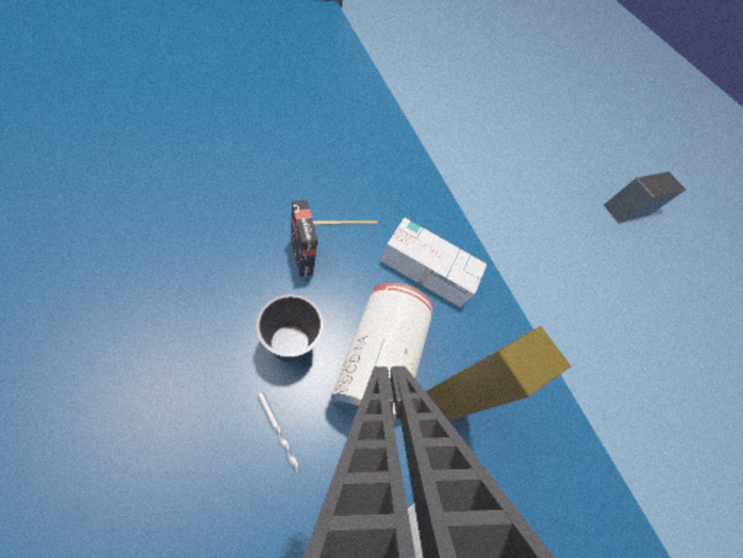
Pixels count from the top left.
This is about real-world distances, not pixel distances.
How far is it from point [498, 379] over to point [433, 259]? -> 18.4 centimeters
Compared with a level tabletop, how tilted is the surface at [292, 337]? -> 0°
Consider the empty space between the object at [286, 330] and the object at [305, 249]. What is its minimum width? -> 4.8 centimeters
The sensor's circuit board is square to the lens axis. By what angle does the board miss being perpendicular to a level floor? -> 59°
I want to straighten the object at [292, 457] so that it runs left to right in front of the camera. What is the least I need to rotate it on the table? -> 57°
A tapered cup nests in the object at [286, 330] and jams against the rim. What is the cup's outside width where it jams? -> 5.2 centimeters
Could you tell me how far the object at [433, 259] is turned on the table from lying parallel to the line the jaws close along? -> 30°
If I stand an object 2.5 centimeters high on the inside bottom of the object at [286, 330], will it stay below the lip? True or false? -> true
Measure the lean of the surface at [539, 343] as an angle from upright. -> 90°
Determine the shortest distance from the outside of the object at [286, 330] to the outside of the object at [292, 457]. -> 3.2 centimeters
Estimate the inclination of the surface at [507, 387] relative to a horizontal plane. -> 90°
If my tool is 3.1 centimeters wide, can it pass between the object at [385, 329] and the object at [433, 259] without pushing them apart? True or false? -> true
